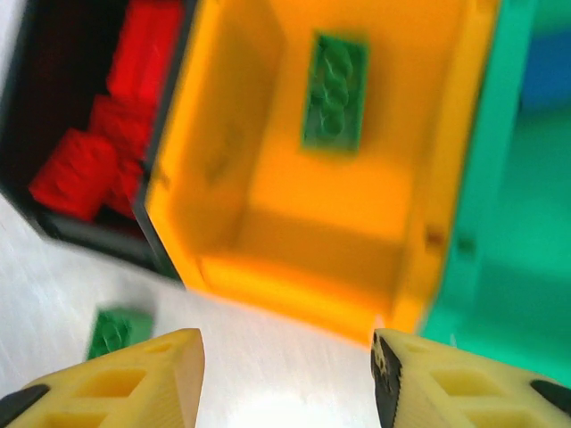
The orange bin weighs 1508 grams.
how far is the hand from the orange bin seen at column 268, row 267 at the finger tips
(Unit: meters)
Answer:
0.096
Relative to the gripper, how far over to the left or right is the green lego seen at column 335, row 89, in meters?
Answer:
right 0.027
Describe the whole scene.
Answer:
Three open bins, one black, one orange and one green, sit side by side on a pale surface, holding red, green and blue pieces respectively. Another green brick lies on the surface outside the bins. Two yellow gripper fingers reach in from the bottom edge.
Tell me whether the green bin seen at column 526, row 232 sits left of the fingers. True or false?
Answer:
false
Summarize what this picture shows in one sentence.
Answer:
A gripper with yellow fingers is over a pale surface with colored bins holding toy bricks sorted by color, and one green brick lies loose nearby.
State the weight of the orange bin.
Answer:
The orange bin weighs 1508 grams.
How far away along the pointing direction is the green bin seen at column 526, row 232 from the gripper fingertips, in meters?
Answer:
0.088
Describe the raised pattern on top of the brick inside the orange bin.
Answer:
Rows of round studs
